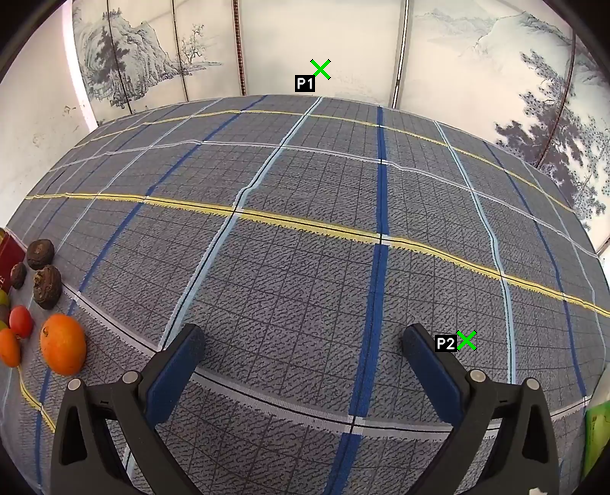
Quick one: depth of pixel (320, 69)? 53.0 centimetres
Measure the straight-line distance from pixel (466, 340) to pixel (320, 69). 74.4 centimetres
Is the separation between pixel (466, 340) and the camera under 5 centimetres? nope
